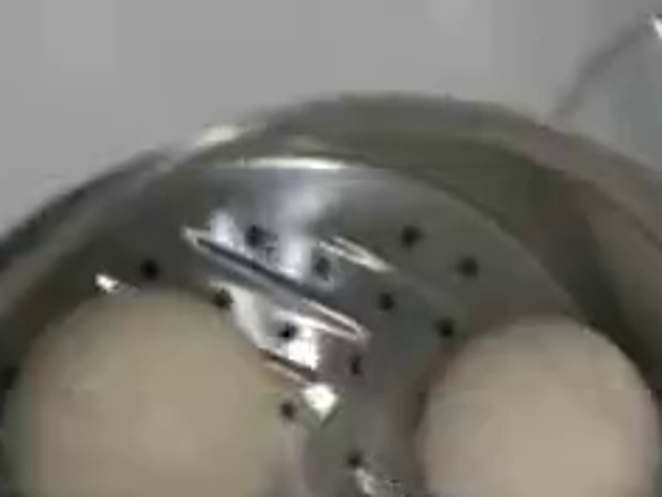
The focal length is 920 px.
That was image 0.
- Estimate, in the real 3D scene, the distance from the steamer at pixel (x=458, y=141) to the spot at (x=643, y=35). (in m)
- 0.361 m
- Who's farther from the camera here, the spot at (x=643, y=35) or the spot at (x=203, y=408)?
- the spot at (x=643, y=35)
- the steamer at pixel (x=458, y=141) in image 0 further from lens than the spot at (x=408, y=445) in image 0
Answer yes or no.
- no
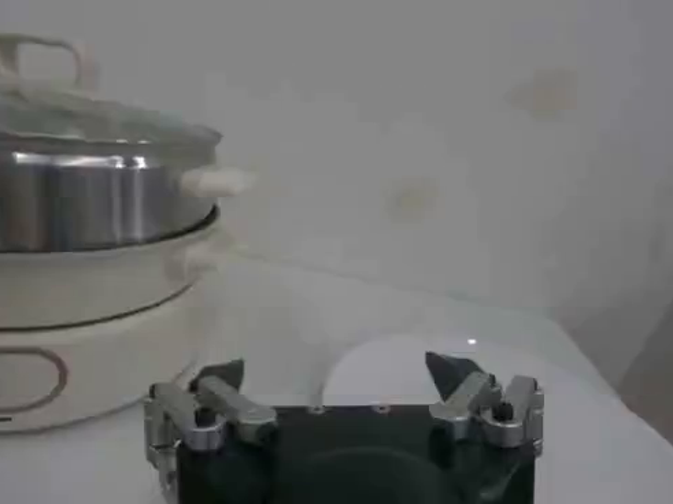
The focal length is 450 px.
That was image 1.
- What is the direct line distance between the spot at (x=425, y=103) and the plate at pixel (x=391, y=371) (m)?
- 0.391 m
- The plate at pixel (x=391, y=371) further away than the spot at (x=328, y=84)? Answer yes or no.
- no
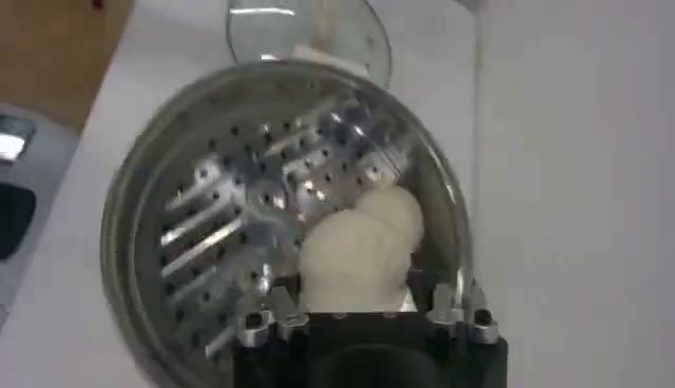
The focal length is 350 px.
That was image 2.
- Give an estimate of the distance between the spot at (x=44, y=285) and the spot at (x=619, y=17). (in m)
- 0.768 m
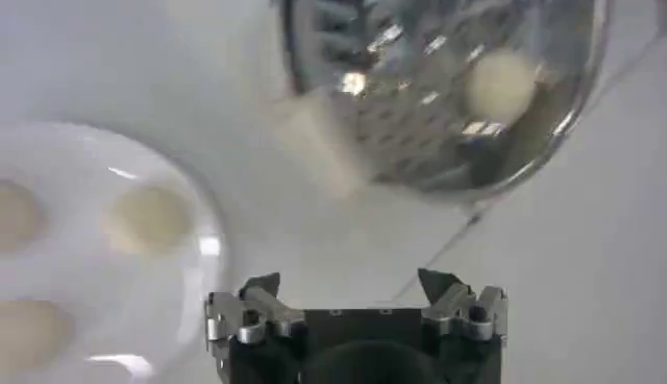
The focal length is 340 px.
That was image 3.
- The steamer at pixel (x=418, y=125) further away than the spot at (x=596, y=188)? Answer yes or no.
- no
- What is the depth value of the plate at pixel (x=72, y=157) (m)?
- 0.350 m
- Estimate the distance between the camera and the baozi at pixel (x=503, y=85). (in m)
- 0.322 m
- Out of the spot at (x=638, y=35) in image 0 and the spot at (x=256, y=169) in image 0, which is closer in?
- the spot at (x=256, y=169) in image 0
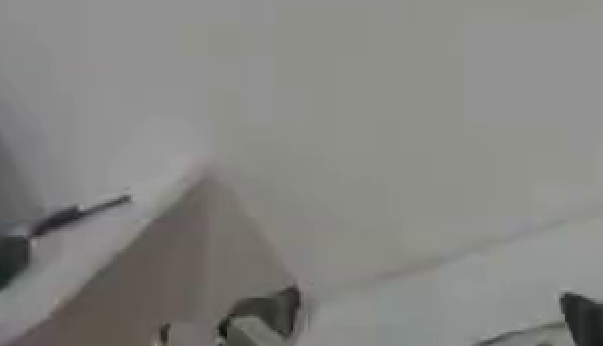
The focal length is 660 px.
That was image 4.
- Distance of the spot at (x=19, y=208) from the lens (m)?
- 0.853 m
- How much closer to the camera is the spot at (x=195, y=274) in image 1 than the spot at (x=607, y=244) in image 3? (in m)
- 0.345 m
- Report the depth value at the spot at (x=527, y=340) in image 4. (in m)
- 0.542 m
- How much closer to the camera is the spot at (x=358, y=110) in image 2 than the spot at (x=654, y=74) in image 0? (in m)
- 0.216 m
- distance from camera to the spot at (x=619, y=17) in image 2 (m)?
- 0.440 m
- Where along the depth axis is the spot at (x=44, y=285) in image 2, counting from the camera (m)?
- 0.378 m
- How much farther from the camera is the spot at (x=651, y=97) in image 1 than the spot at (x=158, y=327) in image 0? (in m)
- 0.388 m
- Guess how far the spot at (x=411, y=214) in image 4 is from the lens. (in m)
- 0.747 m
